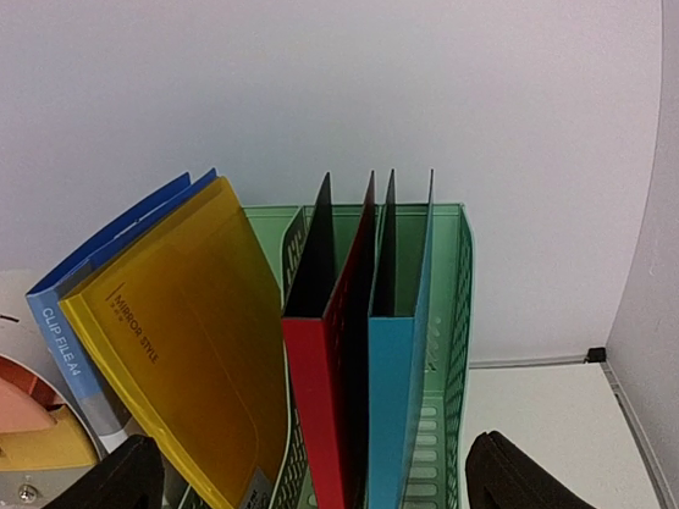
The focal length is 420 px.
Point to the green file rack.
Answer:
(450, 320)

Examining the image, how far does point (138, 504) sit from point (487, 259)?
517mm

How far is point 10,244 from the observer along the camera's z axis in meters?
0.62

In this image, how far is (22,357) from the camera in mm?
288

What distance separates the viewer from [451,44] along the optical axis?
418 mm

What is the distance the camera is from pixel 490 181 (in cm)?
48.6

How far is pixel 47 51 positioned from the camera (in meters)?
0.45

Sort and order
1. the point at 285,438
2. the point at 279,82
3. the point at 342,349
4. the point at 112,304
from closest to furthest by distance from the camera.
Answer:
the point at 342,349 < the point at 112,304 < the point at 285,438 < the point at 279,82

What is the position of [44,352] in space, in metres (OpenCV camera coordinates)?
(-0.272, 0.093, 0.316)

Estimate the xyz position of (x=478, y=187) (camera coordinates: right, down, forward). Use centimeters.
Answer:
(17.0, -8.1, 49.2)

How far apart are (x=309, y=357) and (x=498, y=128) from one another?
1.262 feet

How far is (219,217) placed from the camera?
0.39 meters

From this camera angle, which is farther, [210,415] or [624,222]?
[624,222]

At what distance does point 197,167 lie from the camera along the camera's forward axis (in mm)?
517

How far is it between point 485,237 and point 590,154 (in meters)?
0.18

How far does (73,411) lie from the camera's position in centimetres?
31.4

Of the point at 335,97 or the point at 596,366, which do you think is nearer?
the point at 335,97

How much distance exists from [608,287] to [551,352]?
0.444ft
